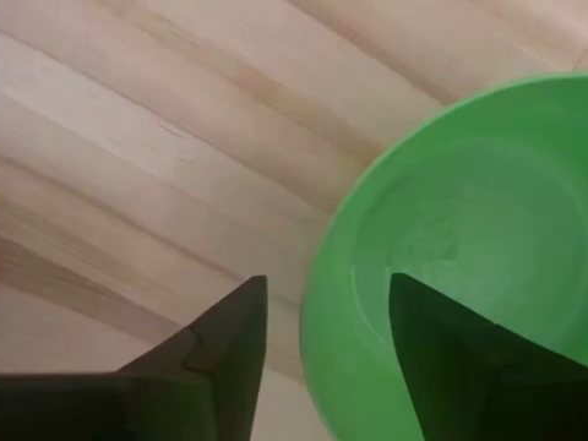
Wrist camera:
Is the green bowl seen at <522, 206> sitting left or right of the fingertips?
Right

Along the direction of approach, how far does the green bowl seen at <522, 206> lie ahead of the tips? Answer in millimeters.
Approximately 34 mm

